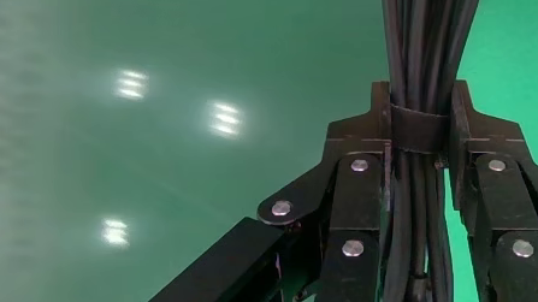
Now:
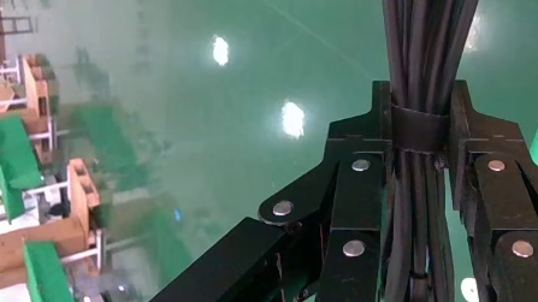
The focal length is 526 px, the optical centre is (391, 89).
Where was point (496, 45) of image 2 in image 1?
hidden
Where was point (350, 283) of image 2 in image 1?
on the gripper
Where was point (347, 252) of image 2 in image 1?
on the gripper
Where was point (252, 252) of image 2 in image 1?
on the gripper
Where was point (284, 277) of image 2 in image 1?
on the gripper
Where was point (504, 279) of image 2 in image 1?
on the gripper
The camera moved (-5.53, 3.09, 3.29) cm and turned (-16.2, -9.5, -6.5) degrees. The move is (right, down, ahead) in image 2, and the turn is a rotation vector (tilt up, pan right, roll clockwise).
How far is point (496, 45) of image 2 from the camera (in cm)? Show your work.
Same point in image 1: hidden, so can't triangulate
Depth by eye ≈ 47.7 cm
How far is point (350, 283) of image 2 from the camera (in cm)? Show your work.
Same point in image 1: it moves with the camera, so can't triangulate
Depth by eye ≈ 8.7 cm
